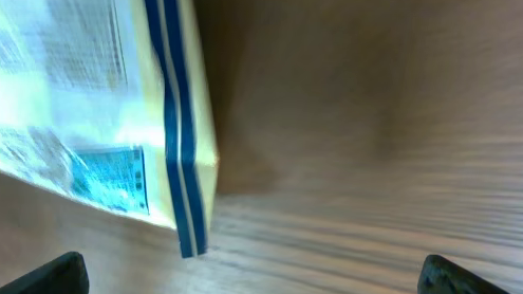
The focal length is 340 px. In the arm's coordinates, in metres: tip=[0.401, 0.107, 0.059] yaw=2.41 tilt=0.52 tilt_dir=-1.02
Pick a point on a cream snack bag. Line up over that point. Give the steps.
Cream snack bag: at (66, 34)
Where the gripper would land: (326, 186)
Error right in the picture ≈ -0.117 m
Error up in the picture ≈ 0.064 m
Picture right, in the arm's axes = (cos(yaw), sin(yaw)) = (cos(2.41), sin(2.41)) = (-0.744, 0.668)
Picture up, in the arm's axes = (-sin(yaw), cos(yaw)) = (-0.668, -0.744)
Move = error right · picture right + error up · picture up = -0.117 · (-0.744, 0.668) + 0.064 · (-0.668, -0.744) = (0.044, -0.126) m
New position = tip + move = (0.401, 0.107) + (0.044, -0.126) = (0.445, -0.019) m
Length of the move = √(0.044² + (-0.126)²) = 0.133 m
Lined up already (within 0.02 m)? 0.133 ≥ 0.02, so no
